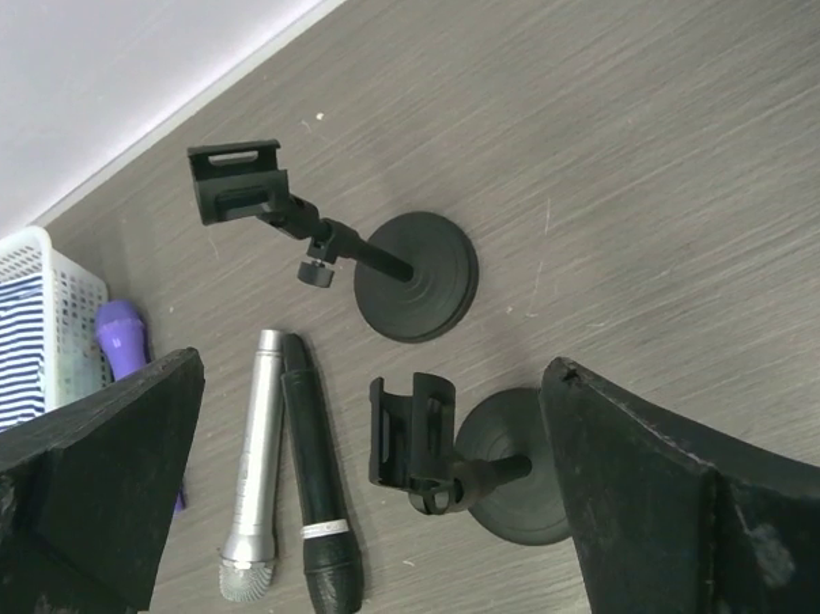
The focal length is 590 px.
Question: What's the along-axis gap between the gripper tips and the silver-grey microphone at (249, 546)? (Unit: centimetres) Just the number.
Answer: 7.3

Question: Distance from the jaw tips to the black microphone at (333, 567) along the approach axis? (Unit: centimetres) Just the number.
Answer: 4.8

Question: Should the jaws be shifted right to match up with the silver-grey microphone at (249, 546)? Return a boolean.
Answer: false

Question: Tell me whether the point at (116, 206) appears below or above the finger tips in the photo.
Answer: above

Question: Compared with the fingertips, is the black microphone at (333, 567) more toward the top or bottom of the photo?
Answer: bottom

